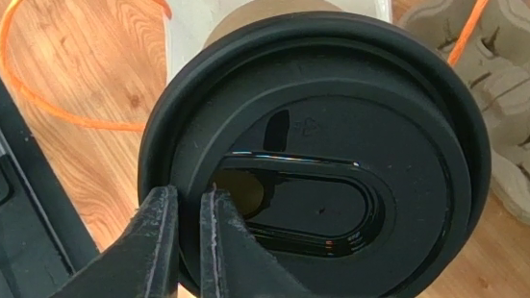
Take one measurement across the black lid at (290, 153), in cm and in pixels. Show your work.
True size ≈ 8.8 cm
Opposite edges: (139, 149), (489, 159)
Apparent size = √((489 − 139)² + (159 − 149)²) = 350 px
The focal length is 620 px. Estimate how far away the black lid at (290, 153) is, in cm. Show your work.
Distance = focal length × true size ÷ apparent size = 620 × 8.8 ÷ 350 = 15.6 cm
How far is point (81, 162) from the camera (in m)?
0.667
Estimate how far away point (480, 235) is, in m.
0.512
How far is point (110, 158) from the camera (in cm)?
65.7
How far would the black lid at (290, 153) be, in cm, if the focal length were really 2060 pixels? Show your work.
Distance = focal length × true size ÷ apparent size = 2060 × 8.8 ÷ 350 = 51.8 cm
